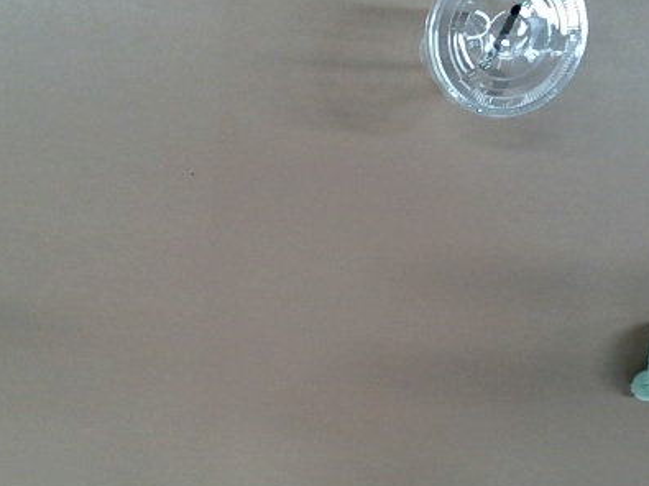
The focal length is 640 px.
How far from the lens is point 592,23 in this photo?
0.545 m

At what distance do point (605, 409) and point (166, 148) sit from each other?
1.608ft

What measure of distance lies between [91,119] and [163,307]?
0.178 m

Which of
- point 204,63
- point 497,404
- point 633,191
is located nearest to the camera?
point 204,63

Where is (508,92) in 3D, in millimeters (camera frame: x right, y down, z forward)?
(116, -95, 414)

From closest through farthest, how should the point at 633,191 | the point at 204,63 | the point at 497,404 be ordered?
the point at 204,63, the point at 633,191, the point at 497,404

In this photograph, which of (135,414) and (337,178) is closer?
(337,178)

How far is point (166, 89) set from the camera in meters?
0.542

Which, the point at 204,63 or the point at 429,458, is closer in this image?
the point at 204,63

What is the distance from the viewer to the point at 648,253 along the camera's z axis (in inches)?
23.33

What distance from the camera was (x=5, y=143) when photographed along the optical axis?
1.792ft

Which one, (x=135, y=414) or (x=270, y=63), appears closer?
(x=270, y=63)

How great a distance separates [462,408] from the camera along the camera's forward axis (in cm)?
62.2

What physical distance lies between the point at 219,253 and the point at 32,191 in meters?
0.173

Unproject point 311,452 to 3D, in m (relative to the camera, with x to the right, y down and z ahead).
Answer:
(-0.013, 0.211, 0.627)

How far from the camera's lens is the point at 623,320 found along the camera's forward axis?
60.7 cm

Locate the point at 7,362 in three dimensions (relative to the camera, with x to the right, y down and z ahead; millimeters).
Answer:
(-305, 114, 592)

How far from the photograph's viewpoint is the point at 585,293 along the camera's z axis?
599 mm

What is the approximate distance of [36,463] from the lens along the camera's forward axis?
0.619 meters

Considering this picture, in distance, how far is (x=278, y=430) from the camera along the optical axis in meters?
0.619

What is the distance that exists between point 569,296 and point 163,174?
38.8cm

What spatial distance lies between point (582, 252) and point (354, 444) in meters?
0.285
